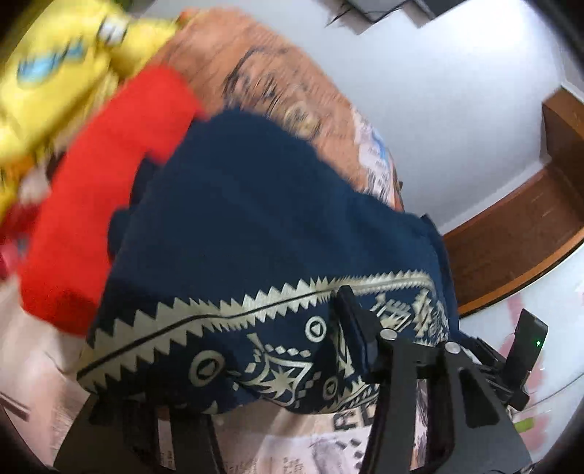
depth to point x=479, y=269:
1.451m
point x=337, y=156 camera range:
0.370m
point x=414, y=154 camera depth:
1.320m
